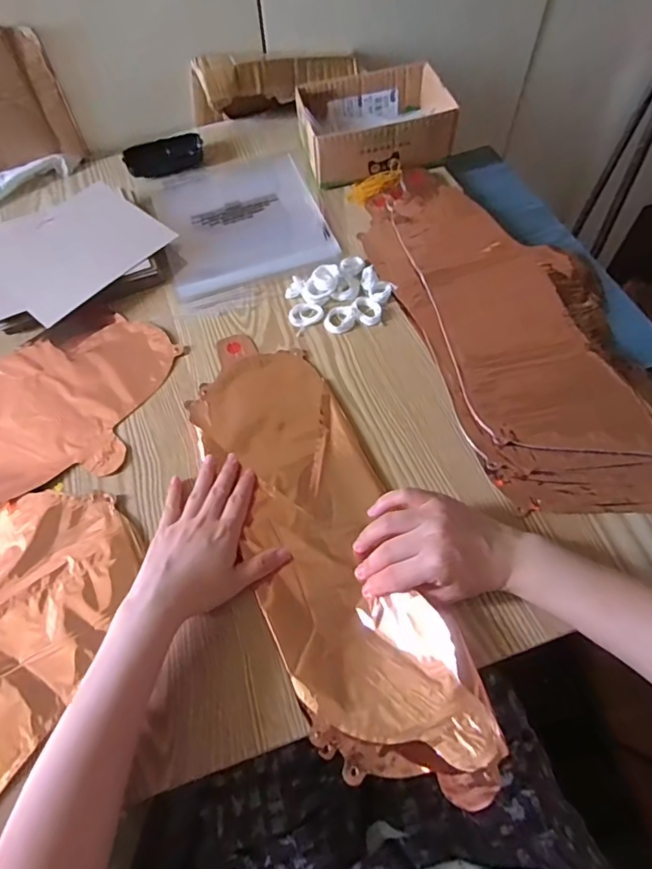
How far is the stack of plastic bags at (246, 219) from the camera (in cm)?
66.0
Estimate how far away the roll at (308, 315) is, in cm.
56.0
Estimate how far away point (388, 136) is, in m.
0.635
